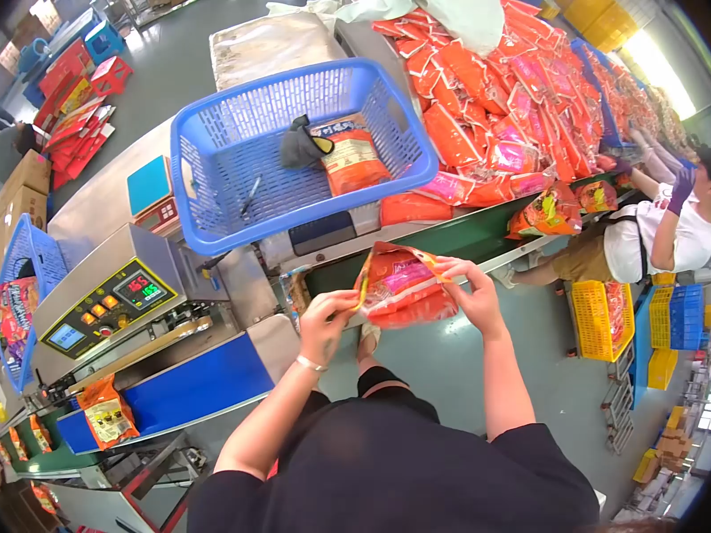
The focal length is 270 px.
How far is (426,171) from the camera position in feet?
1.818

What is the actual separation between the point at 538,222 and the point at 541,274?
3.084 feet

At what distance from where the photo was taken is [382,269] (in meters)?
0.491

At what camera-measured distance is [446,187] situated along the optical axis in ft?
2.216

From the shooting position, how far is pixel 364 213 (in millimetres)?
744

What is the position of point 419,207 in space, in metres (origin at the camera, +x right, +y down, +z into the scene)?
(0.172, -0.156, 0.706)

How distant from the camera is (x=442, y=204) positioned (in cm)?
71.2

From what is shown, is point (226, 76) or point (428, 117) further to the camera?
point (226, 76)

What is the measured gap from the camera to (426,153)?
562 millimetres

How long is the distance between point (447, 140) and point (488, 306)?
495 millimetres

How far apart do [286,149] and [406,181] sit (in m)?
0.358

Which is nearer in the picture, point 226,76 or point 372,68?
point 372,68

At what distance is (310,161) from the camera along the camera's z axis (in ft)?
2.256

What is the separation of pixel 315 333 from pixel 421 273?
0.218 metres

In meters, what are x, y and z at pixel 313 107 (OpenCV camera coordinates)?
(-0.119, -0.468, 0.700)

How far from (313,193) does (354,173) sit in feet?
0.415

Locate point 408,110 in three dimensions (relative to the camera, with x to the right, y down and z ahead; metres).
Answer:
(0.130, -0.377, 0.575)

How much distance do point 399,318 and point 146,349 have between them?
1.673ft

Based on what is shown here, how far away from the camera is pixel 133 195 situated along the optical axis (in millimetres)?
570

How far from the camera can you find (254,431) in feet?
1.096
